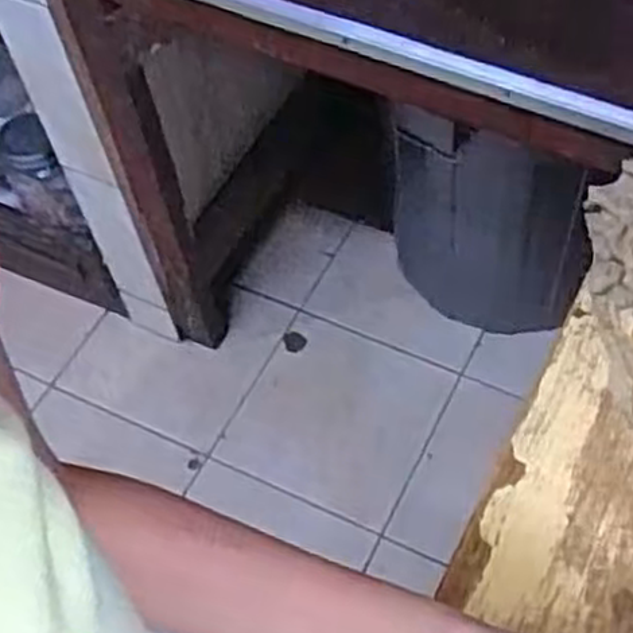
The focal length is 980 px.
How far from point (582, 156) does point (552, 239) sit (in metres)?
0.527

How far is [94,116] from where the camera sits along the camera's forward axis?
1.302m

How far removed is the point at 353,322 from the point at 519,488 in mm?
994

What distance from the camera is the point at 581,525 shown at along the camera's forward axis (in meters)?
0.662

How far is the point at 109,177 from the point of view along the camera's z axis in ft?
4.565

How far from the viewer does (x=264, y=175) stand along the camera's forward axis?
172.6 centimetres

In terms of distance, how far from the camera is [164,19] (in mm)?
1034

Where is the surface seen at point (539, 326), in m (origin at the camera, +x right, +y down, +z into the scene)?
(0.364, 0.016, 1.568)

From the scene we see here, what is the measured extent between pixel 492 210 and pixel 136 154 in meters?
0.507

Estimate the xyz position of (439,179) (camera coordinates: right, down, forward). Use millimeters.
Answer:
(183, -202, 1428)

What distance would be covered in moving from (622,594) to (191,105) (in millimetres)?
1056

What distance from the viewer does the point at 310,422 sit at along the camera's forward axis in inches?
62.84

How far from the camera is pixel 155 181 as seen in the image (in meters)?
1.352

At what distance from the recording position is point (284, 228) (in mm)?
1732

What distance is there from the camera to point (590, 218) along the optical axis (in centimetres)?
79.6

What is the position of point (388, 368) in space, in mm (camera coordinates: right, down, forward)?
(122, 85, 1614)

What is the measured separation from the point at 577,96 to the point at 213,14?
0.375 m
